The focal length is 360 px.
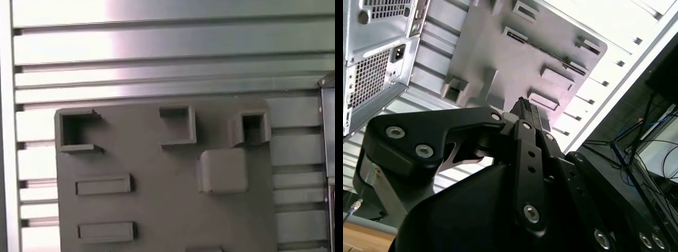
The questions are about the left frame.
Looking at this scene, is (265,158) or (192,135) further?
(265,158)

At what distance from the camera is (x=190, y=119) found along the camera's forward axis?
0.34 meters

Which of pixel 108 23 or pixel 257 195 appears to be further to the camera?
pixel 108 23

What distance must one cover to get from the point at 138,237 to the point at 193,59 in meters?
0.19

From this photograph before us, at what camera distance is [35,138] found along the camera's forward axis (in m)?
0.38

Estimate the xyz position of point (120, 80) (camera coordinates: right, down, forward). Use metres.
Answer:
(-0.049, -0.047, 0.387)

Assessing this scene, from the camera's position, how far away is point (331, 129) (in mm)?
366

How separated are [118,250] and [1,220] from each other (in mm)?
126

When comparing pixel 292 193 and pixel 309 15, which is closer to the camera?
pixel 292 193

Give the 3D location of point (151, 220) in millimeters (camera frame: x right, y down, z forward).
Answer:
(-16, 95, 358)

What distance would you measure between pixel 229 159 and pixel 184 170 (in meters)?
0.14

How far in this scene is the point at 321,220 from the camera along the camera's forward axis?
1.192 ft

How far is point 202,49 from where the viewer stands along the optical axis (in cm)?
39.0

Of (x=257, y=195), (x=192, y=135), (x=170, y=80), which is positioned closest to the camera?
(x=192, y=135)

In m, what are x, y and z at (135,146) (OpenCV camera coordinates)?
(-0.032, 0.022, 0.369)

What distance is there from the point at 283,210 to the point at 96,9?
287 millimetres

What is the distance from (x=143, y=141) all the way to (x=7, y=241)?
0.576 feet

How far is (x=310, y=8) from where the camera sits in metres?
0.40

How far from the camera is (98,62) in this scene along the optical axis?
0.39m

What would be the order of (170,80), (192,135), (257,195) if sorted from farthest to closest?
(170,80), (257,195), (192,135)

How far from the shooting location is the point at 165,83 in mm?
385

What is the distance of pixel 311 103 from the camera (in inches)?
14.99

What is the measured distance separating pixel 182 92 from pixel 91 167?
0.397ft
